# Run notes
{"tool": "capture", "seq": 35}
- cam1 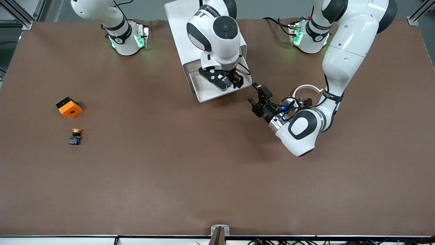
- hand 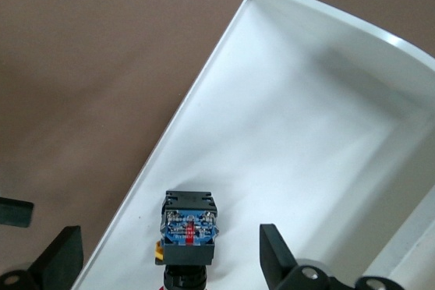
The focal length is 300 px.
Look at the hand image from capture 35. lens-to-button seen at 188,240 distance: 18.5cm
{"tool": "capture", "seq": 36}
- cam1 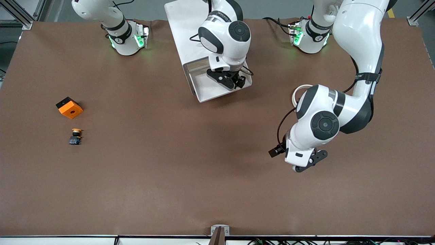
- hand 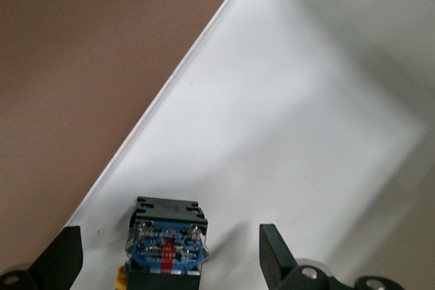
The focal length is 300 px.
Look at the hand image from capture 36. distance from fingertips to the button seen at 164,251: 3.3cm
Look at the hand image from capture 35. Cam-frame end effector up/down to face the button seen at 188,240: Down
